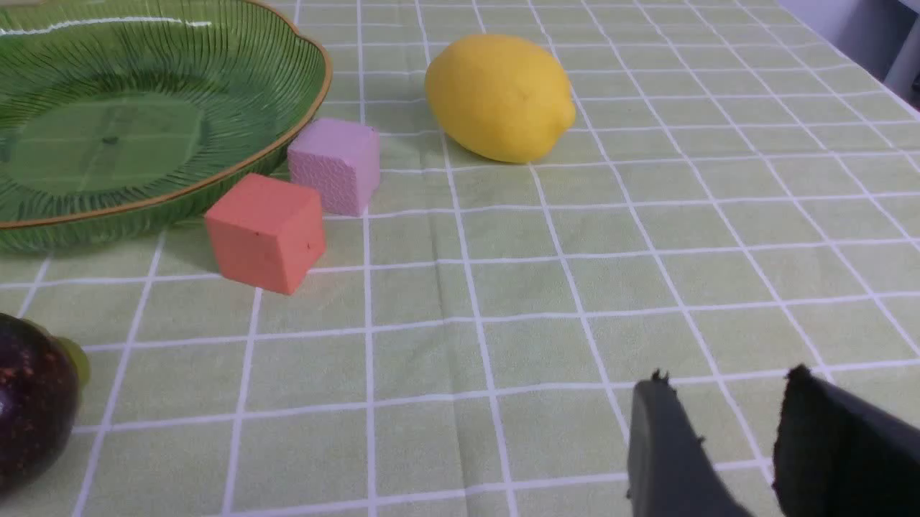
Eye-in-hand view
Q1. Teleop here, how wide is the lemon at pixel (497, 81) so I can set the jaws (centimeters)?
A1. Probably around 8.3 cm.

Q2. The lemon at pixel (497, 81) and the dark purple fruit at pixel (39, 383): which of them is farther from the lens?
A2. The lemon lies farther out.

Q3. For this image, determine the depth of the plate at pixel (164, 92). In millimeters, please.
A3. The camera is 416 mm from the plate at pixel (164, 92).

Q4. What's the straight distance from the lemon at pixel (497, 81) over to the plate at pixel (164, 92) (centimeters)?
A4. Somewhere around 21.9 cm.

